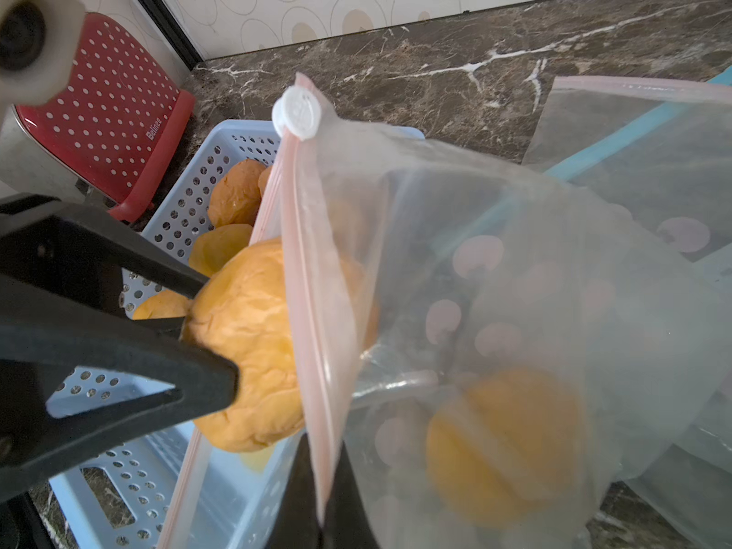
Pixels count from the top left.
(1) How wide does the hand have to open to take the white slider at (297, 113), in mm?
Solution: approx. 15 mm
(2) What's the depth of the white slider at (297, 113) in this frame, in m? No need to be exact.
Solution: approx. 0.10 m
